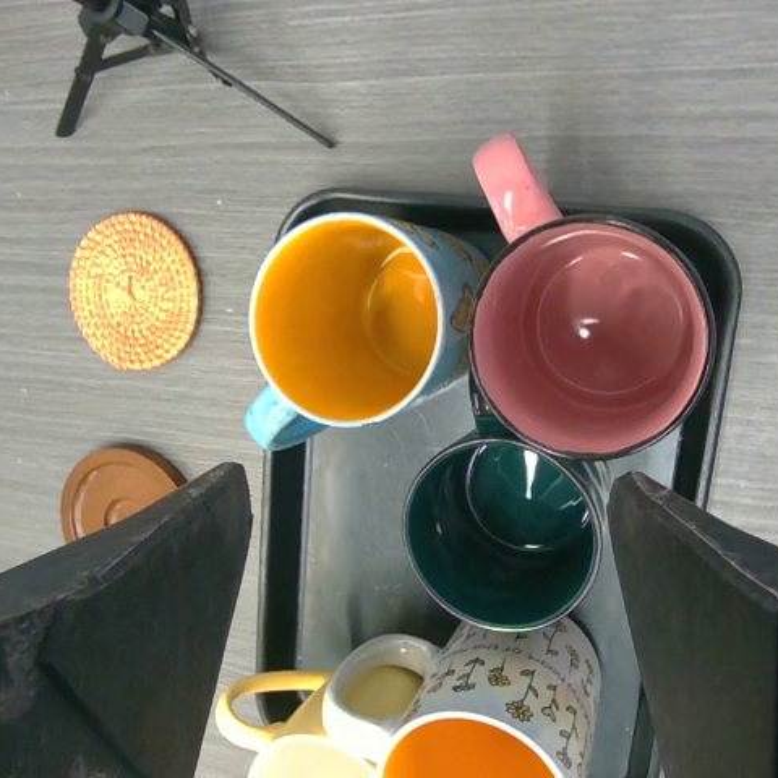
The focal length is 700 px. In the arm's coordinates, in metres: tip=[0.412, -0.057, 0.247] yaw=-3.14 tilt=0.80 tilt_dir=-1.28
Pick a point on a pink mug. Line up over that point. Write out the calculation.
Pink mug: at (590, 328)
Where the gripper would land: (528, 406)
Offset right in the picture ≈ 0.017 m
Offset up in the picture ≈ 0.030 m
Picture right, in the arm's axes = (cos(yaw), sin(yaw)) = (cos(-3.14), sin(-3.14)) = (-1.000, -0.002)
Picture up, in the arm's axes = (-sin(yaw), cos(yaw)) = (0.002, -1.000)
Move = offset right × picture right + offset up × picture up = 0.017 × (-1.000, -0.002) + 0.030 × (0.002, -1.000) = (-0.017, -0.030) m
Target = tip + move = (0.412, -0.057) + (-0.017, -0.030) = (0.395, -0.087) m
Length of the move = √((-0.017)² + (-0.030)²) = 0.034 m
Lined up to begin with (within 0.02 m)? 0.034 ≥ 0.02, so no
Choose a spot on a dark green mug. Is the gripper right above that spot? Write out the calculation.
Dark green mug: at (504, 503)
Where the gripper would land: (528, 406)
Offset right in the picture ≈ -0.027 m
Offset up in the picture ≈ -0.066 m
Picture right, in the arm's axes = (cos(yaw), sin(yaw)) = (cos(-3.14), sin(-3.14)) = (-1.000, -0.002)
Picture up, in the arm's axes = (-sin(yaw), cos(yaw)) = (0.002, -1.000)
Move = offset right × picture right + offset up × picture up = -0.027 × (-1.000, -0.002) + (-0.066) × (0.002, -1.000) = (0.027, 0.066) m
Target = tip + move = (0.412, -0.057) + (0.027, 0.066) = (0.439, 0.009) m
Length of the move = √(0.027² + 0.066²) = 0.071 m
Lined up (within 0.02 m)? 0.071 ≥ 0.02, so no
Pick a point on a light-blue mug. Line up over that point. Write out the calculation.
Light-blue mug: at (367, 282)
Where the gripper would land: (528, 406)
Offset right in the picture ≈ -0.100 m
Offset up in the picture ≈ 0.053 m
Picture right, in the arm's axes = (cos(yaw), sin(yaw)) = (cos(-3.14), sin(-3.14)) = (-1.000, -0.002)
Picture up, in the arm's axes = (-sin(yaw), cos(yaw)) = (0.002, -1.000)
Move = offset right × picture right + offset up × picture up = -0.100 × (-1.000, -0.002) + 0.053 × (0.002, -1.000) = (0.100, -0.053) m
Target = tip + move = (0.412, -0.057) + (0.100, -0.053) = (0.512, -0.110) m
Length of the move = √(0.100² + (-0.053)²) = 0.113 m
Lined up to begin with (within 0.02 m)? 0.113 ≥ 0.02, so no
